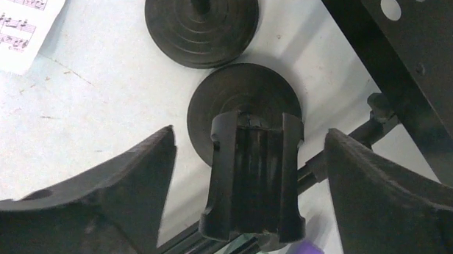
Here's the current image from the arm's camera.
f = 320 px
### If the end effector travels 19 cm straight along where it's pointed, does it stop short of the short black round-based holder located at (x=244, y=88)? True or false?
false

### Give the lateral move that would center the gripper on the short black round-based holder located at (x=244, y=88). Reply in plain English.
The TCP must translate sideways to align with the short black round-based holder located at (x=244, y=88), by 0.6 cm to the left.

